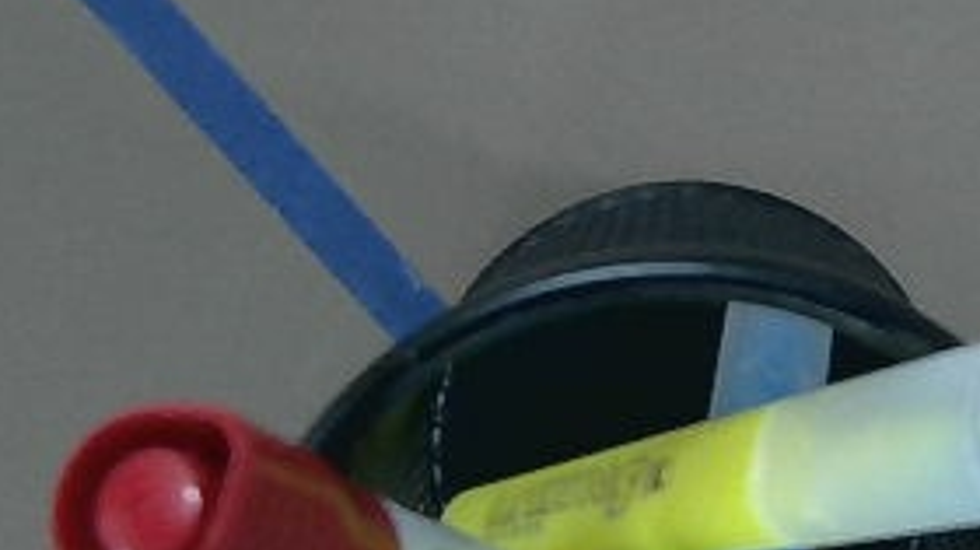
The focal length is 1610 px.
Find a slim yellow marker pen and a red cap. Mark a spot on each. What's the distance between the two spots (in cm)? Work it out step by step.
Slim yellow marker pen: pixel (978, 432), depth ~ 13.6 cm
Red cap: pixel (187, 513), depth ~ 12.0 cm
Gap across the image ~ 6.2 cm
Depth gap = 13.6 - 12.0 = 1.6 cm
Distance = sqrt(gap across the image**2 + depth gap**2) = sqrt(6.2**2 + 1.6**2) = 6.4 cm
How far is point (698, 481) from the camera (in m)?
0.17
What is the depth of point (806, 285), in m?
0.15
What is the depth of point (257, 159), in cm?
24.4
